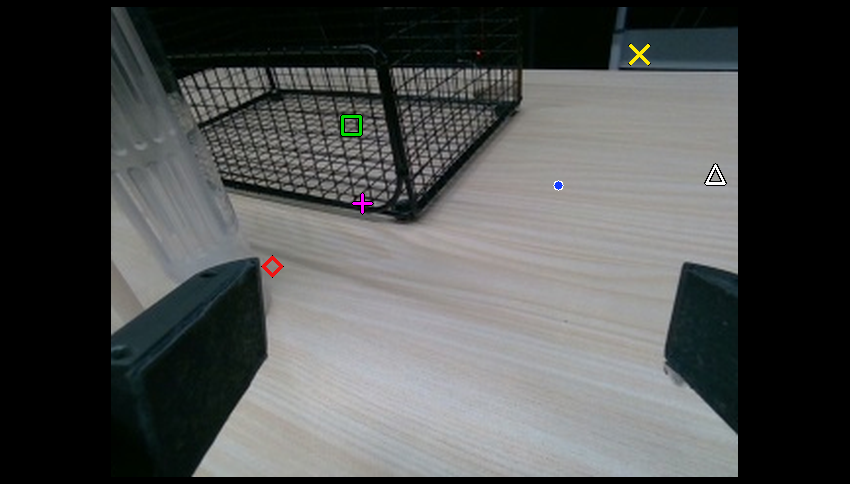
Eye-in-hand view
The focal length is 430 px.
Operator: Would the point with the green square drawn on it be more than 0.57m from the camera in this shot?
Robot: No.
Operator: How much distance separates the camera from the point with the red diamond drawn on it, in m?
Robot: 0.253m.
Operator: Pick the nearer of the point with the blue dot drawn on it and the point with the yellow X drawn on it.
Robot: The point with the blue dot drawn on it.
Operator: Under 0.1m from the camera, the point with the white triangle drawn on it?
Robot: No.
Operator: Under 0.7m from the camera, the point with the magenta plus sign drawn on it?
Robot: Yes.
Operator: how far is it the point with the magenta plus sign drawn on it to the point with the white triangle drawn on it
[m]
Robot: 0.233m.
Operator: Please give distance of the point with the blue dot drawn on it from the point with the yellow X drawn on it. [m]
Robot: 1.811m.
